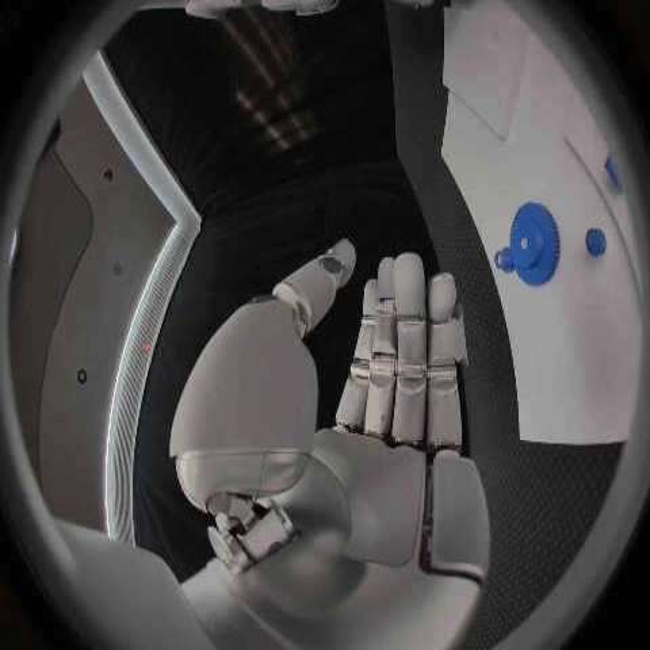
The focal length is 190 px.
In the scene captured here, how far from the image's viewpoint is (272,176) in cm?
121.3

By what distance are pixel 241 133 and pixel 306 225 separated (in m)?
0.674

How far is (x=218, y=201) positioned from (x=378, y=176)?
1332 mm

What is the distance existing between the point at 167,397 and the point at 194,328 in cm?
51.8

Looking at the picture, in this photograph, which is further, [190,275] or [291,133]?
[190,275]

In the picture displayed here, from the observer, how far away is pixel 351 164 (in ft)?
3.963

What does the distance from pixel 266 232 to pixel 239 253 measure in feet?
0.800

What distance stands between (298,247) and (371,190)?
0.642m

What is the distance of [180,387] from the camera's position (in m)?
1.075

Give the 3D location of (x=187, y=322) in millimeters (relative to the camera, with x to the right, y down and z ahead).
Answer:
(-1087, -22, 1181)

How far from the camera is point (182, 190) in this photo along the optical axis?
42.07 inches

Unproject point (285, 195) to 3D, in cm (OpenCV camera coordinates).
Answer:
(-33.5, -83.0, 129.0)

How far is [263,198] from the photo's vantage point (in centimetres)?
132.3

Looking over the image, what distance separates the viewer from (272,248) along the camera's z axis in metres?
1.212

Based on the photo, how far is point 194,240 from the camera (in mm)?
1315

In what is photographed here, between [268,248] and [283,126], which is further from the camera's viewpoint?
[268,248]

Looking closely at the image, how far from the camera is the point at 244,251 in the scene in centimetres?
124.7

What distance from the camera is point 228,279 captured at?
3.981 feet

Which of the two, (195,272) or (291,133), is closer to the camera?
(291,133)

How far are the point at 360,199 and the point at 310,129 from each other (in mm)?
521

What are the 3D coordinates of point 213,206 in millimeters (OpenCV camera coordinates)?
(-1009, -851, 1305)
